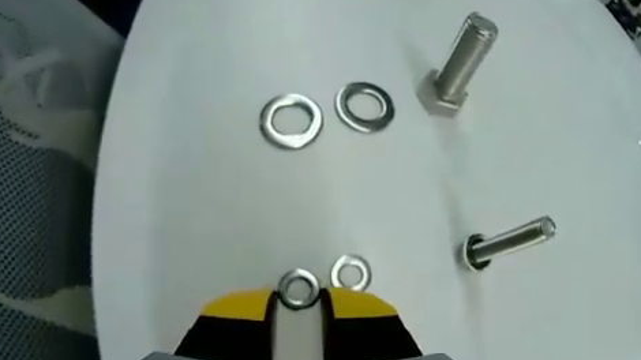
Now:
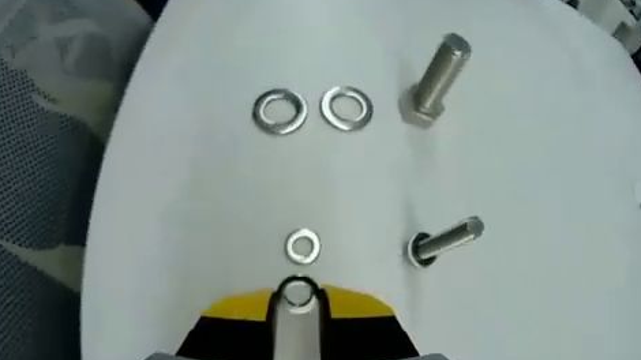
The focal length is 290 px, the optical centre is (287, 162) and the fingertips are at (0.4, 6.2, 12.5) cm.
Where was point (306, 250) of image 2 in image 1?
[355, 277]
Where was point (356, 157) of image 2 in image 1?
[385, 159]
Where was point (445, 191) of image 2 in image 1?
[484, 184]
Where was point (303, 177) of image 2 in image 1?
[333, 193]
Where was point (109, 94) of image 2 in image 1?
[90, 121]
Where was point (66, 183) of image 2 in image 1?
[59, 226]
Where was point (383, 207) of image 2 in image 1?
[427, 212]
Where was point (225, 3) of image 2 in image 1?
[202, 5]
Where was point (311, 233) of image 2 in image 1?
[358, 260]
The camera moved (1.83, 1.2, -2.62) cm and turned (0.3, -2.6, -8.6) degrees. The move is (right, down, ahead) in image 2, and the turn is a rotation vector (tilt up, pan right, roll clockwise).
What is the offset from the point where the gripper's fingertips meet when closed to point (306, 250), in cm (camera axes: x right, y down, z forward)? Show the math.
Same point in image 1: (355, 277)
Lens distortion: small
With the camera's turn undone = (355, 277) rotated by (-0.3, 2.6, 8.6) degrees = (351, 290)
Shift in x = 351 - 306 = 45 px
Pixels from centre = 351 - 287 = 64 px
Depth = (focal length * move right - pixels from centre * move ahead) / shift = (290 * 1.83 - 64 * (-2.62)) / 45 = (530.7 - (-167.68)) / 45 = 698.38 / 45 = 15.5 cm
Right of the camera ~ 1.0 cm
Down from the camera ~ 4.9 cm
Offset = (right, down, depth) - fingertips = (1.0, 4.9, 15.5) - (0.4, 6.2, 12.5) = (0.6, -1.3, 3.0) cm
Is that point where the fingertips would close? no
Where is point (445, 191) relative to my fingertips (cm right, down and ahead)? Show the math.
Same point in image 1: (484, 184)
Lens distortion: too large to triangulate
Estimated depth ~ 16.6 cm
Right of the camera ~ 10.1 cm
Down from the camera ~ 1.9 cm
Offset = (right, down, depth) - fingertips = (10.1, 1.9, 16.6) - (0.4, 6.2, 12.5) = (9.7, -4.3, 4.1) cm
Is that point where the fingertips would close? no
